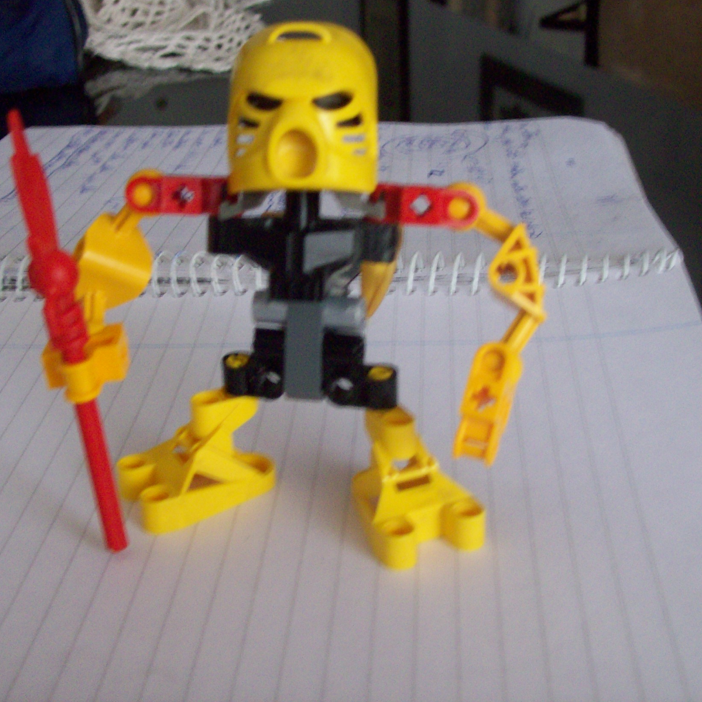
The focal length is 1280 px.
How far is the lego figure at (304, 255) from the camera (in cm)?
26.2
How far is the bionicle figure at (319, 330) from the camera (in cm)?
26.2
